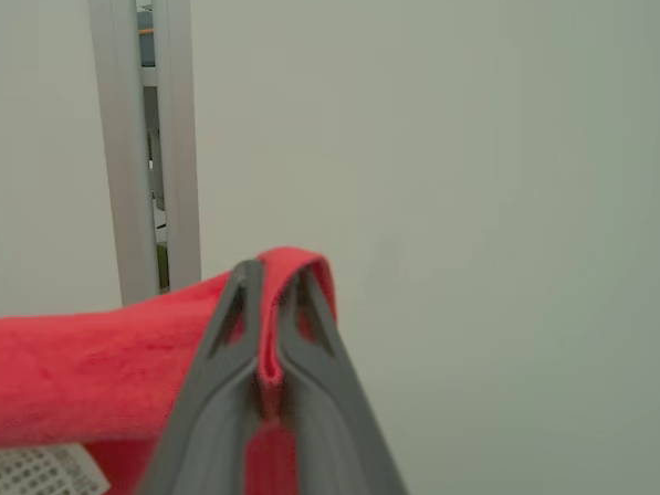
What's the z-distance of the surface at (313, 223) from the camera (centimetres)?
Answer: 52.1 centimetres.
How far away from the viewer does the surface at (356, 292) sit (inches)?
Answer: Somewhere near 21.6 inches.
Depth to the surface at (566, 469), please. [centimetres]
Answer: Estimated at 63.5 centimetres.
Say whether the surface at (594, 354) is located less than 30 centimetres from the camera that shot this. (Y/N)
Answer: N
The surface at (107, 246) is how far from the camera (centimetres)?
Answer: Around 50.2 centimetres.
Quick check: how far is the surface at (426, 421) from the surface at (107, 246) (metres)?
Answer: Around 0.376 metres.
